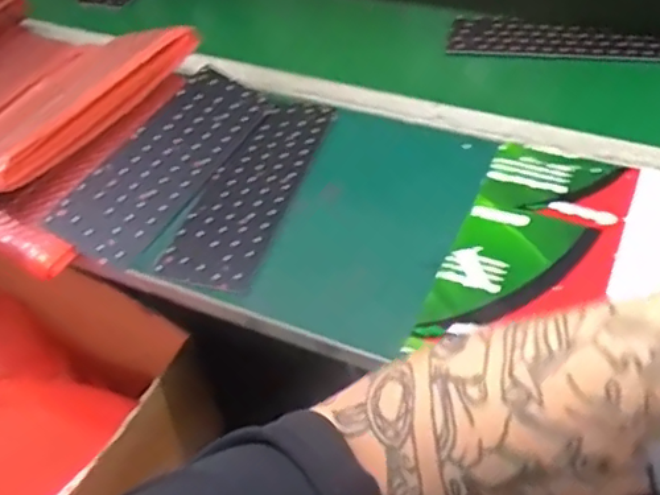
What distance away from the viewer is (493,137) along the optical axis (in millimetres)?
775

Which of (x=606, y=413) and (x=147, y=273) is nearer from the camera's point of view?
(x=606, y=413)

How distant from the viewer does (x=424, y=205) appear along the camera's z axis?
729 mm

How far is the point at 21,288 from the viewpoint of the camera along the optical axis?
1038mm

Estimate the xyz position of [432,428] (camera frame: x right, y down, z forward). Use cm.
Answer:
(4.3, 7.5, 30.8)

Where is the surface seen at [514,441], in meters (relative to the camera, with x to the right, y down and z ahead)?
(0.072, 0.076, 0.288)

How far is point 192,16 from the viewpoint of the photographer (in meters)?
1.180

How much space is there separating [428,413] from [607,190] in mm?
482

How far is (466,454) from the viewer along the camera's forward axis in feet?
0.984

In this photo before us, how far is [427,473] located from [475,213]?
0.413 m

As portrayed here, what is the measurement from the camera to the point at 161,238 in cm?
71.1

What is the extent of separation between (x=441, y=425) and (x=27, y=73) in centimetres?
80.7

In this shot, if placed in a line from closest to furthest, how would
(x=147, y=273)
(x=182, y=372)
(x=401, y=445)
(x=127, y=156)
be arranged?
1. (x=401, y=445)
2. (x=147, y=273)
3. (x=127, y=156)
4. (x=182, y=372)

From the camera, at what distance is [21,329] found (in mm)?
1095

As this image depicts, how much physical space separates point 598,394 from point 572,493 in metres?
0.047

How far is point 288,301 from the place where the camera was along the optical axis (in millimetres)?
695

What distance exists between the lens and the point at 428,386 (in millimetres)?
315

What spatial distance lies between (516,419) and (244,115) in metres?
0.601

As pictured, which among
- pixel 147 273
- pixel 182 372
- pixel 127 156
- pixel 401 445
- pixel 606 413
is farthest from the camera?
pixel 182 372

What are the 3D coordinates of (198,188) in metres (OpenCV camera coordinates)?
(-0.134, -0.061, 0.750)

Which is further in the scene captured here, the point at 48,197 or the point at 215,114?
the point at 215,114

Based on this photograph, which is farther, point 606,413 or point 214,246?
point 214,246

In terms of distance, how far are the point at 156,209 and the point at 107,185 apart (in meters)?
0.056
